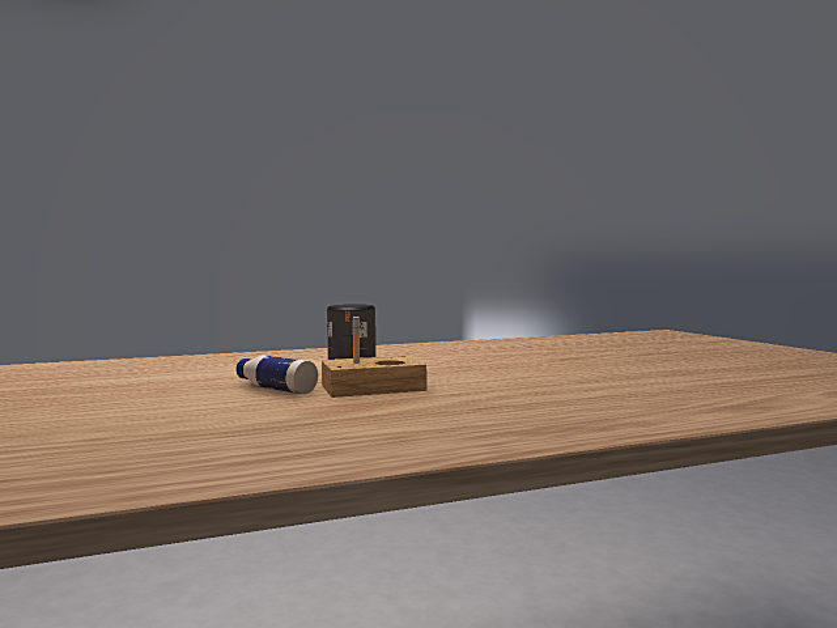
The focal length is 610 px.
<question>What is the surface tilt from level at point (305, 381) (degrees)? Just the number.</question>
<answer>90</answer>
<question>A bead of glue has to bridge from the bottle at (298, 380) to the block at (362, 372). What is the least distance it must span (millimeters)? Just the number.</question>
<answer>10</answer>
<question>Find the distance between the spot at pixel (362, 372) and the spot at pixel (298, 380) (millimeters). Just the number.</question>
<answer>86</answer>
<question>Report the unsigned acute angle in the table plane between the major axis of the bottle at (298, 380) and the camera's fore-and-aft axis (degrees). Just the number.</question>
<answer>54</answer>
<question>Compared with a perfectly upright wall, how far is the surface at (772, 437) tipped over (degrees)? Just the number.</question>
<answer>0</answer>
